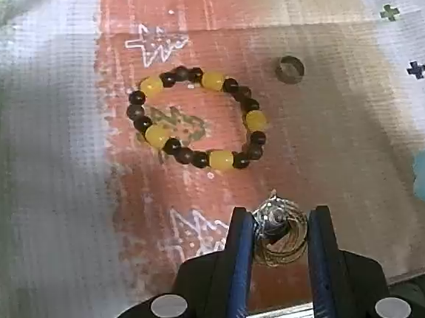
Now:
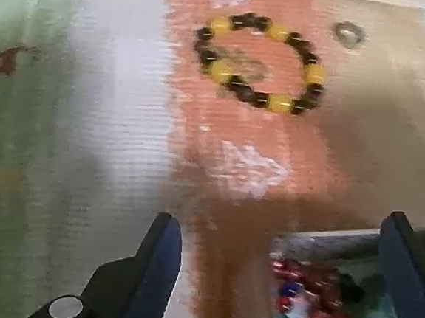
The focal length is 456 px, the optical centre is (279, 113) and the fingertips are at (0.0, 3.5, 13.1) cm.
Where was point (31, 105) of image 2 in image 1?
out of view
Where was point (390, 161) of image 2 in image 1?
[348, 200]
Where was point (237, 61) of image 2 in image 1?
[174, 121]
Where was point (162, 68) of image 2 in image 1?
[99, 142]
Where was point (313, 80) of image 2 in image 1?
[255, 127]
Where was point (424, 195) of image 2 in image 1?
[390, 229]
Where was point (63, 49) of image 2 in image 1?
[1, 140]
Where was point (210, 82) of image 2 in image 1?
[148, 148]
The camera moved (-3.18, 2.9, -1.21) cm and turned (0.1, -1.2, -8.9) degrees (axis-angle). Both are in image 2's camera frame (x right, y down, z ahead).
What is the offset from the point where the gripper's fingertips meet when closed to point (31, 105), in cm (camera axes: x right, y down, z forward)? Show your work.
Match in image 1: out of view, so can't triangulate
Estimated depth ≈ 22.6 cm
Right of the camera ≈ -13.8 cm
Down from the camera ≈ -0.5 cm
Offset = (right, down, depth) − fingertips = (-13.8, -0.5, 22.6) − (0.0, 3.5, 13.1) = (-13.8, -4.0, 9.5) cm
Between the fingers? no
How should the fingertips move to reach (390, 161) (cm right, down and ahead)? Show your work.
Match in image 1: (348, 200)
Lens distortion: small
Corrected for the turn = (348, 200) rotated by (-0.1, 1.2, 8.9) degrees = (343, 211)
Shift in y = 211 − 161 = 50 px
Pixels from centre = 211 − 113 = 98 px
Depth = (focal length × move down − pixels from centre × move ahead) / shift = (456 × 2.9 − 98 × (-1.21)) / 50 = (1322.4 − (-118.58)) / 50 = 1440.98 / 50 = 28.8 cm
Right of the camera ≈ 7.2 cm
Down from the camera ≈ 3.1 cm
Offset = (right, down, depth) − fingertips = (7.2, 3.1, 28.8) − (0.0, 3.5, 13.1) = (7.2, -0.4, 15.7) cm
Between the fingers? no
